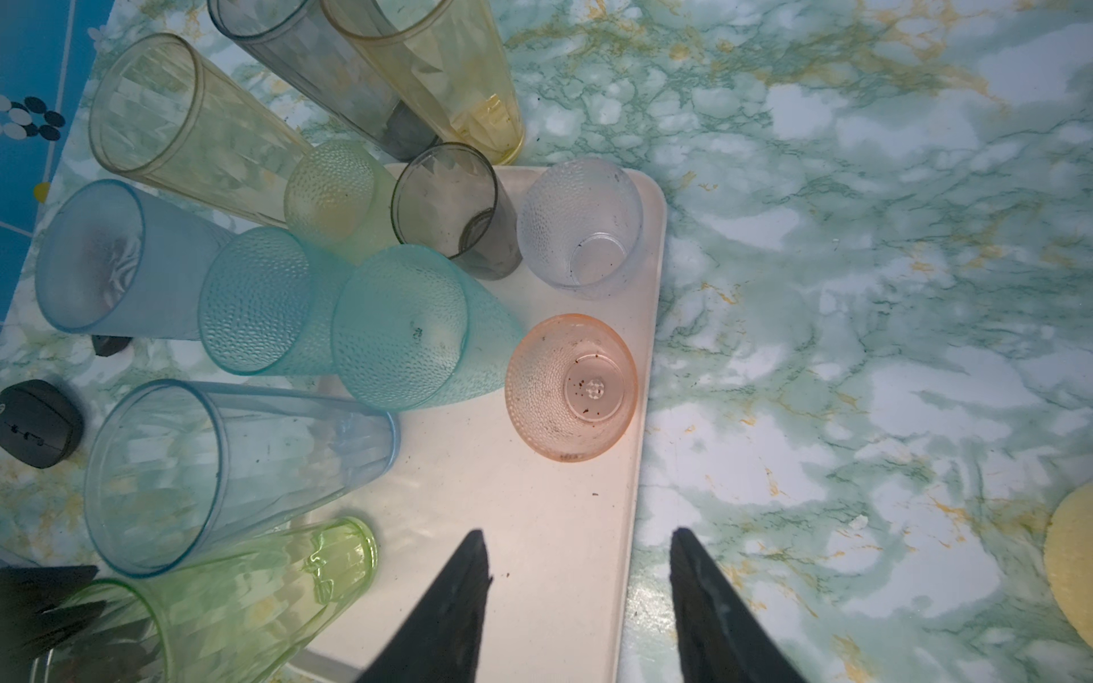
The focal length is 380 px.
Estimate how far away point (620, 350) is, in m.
0.198
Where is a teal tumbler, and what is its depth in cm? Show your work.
Position in the image: (427, 337)
Edge pixels: (370, 405), (469, 276)
Apparent size = √((469 − 370)² + (405 − 276)²) = 163 px
Physical size ≈ 7.7 cm
Distance = focal length × physical size / apparent size = 380 × 7.7 / 163 = 18.0 cm
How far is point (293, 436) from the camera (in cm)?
20.7
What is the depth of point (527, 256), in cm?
22.3
